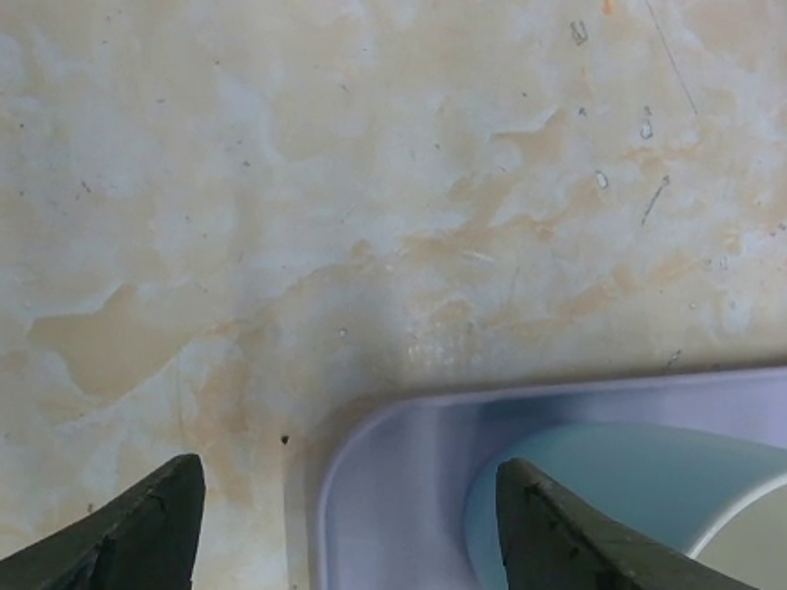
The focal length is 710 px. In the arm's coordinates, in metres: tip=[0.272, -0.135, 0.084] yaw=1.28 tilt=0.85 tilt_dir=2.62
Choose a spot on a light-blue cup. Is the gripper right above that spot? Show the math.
Light-blue cup: pixel (675, 484)
Spot straight below the gripper: (294, 437)
Error right in the image ≈ 0.067 m
Error up in the image ≈ -0.002 m
Image right, in the arm's axes = (cos(yaw), sin(yaw)) = (cos(1.28), sin(1.28)) = (0.287, 0.958)
Image up, in the arm's axes = (-sin(yaw), cos(yaw)) = (-0.958, 0.287)
Move = error right · image right + error up · image up = 0.067 · (0.287, 0.958) + (-0.002) · (-0.958, 0.287) = (0.021, 0.064) m
Target = tip + move = (0.272, -0.135) + (0.021, 0.064) = (0.293, -0.071) m
Length of the move = √(0.021² + 0.064²) = 0.067 m
Lined up (within 0.02 m)? 0.067 ≥ 0.02, so no
